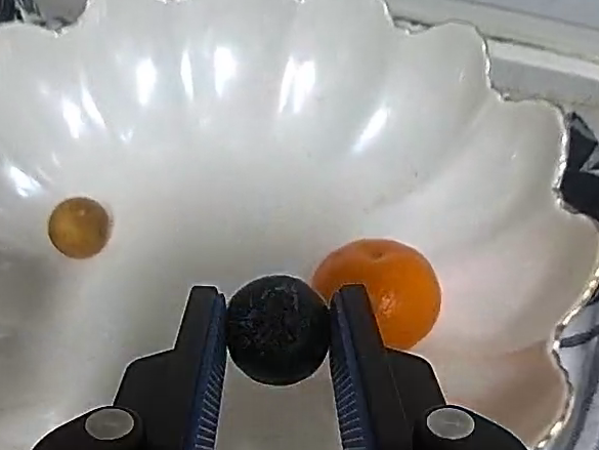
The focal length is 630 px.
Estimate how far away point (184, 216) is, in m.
0.284
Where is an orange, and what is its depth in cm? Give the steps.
Location: (400, 281)
Endpoints: (336, 249), (434, 321)
Span in the image = sqrt((434 - 336)^2 + (321 - 249)^2) = 122 px
True span: about 4.4 cm
Distance from the camera = focal length * true span / span in the image = 630 * 4.4 / 122 = 22.7 cm
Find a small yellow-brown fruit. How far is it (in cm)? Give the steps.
Location: (76, 226)
Endpoints: (47, 228), (111, 228)
Span in the image = 111 - 47 = 64 px
True span: about 2.8 cm
Distance from the camera = focal length * true span / span in the image = 630 * 2.8 / 64 = 27.6 cm
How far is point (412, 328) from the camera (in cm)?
20.9
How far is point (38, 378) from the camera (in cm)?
22.2
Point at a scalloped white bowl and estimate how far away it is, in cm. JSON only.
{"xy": [247, 128], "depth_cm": 31.2}
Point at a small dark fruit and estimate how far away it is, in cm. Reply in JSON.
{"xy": [275, 318], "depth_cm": 11.9}
